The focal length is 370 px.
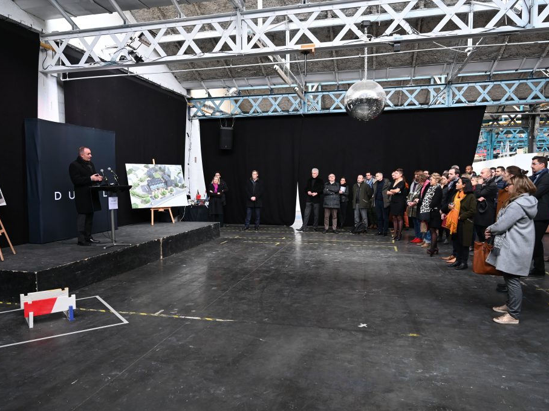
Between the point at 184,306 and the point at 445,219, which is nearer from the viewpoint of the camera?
the point at 184,306

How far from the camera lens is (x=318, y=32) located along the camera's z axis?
779cm

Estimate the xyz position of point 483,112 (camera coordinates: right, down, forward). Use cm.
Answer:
(498, -222, 886)

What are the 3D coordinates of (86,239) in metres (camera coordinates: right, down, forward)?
(-2.60, 0.47, 5.13)

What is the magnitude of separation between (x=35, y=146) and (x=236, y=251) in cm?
334

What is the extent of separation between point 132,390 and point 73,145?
483 centimetres

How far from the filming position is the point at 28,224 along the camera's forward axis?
17.5ft

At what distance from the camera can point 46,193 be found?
531cm

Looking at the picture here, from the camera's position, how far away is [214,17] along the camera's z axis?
5.25 meters

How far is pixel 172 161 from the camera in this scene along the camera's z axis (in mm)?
9375

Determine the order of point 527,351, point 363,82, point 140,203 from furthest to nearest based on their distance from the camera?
point 140,203
point 363,82
point 527,351

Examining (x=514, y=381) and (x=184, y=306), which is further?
(x=184, y=306)

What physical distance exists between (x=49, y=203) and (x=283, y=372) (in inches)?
181

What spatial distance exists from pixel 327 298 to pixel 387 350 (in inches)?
47.8

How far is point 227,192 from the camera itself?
10633 millimetres

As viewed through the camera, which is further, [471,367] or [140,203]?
[140,203]

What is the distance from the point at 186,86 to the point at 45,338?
8.09 metres

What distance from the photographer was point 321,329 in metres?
2.97

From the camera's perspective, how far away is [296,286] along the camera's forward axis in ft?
13.8

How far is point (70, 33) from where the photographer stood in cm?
554

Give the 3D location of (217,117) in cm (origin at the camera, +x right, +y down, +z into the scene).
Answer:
(-155, -241, 1020)

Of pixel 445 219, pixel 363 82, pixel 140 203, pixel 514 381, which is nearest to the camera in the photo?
pixel 514 381

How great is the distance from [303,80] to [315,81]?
1.11 ft
